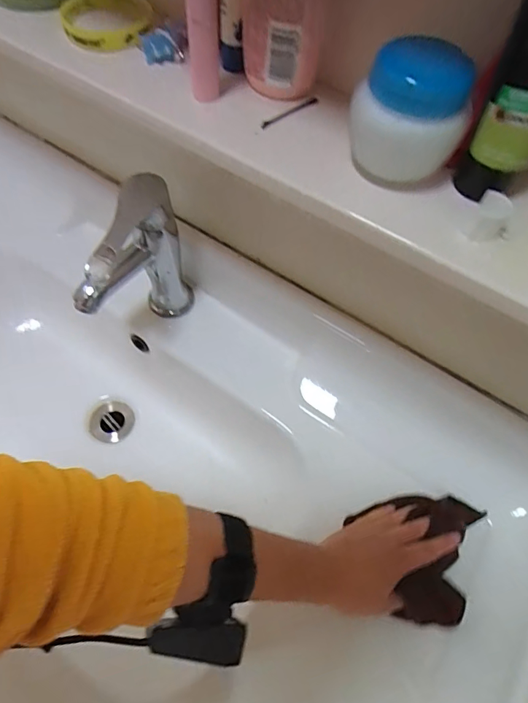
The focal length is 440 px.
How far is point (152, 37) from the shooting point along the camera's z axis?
0.31 metres

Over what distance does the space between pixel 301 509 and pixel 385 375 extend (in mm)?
186

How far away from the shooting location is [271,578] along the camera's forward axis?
13.48 inches

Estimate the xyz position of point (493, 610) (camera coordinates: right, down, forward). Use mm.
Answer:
(204, 230, 386)

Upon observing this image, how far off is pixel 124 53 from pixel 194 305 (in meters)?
0.30

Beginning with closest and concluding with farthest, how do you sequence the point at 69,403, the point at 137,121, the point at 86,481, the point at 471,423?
the point at 86,481 < the point at 137,121 < the point at 471,423 < the point at 69,403

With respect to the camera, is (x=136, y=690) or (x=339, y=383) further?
(x=339, y=383)

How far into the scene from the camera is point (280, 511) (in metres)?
0.52

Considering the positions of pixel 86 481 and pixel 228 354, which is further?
pixel 228 354

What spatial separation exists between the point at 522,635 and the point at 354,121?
420mm

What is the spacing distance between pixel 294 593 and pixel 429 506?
0.577ft

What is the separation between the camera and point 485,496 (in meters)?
0.45

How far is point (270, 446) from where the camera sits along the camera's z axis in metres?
0.54

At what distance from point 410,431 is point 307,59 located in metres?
0.38

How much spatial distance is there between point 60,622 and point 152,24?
0.39 metres

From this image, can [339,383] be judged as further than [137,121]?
Yes

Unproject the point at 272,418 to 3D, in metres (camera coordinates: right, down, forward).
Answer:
(0.011, 0.084, 0.546)

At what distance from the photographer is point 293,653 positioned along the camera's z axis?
388 millimetres

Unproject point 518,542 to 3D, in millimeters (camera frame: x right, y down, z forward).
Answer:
(245, 184, 419)

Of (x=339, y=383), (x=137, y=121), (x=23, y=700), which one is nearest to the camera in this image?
(x=137, y=121)

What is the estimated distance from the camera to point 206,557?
0.984 ft

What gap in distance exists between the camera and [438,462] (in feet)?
1.58

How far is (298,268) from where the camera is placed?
21.43 inches
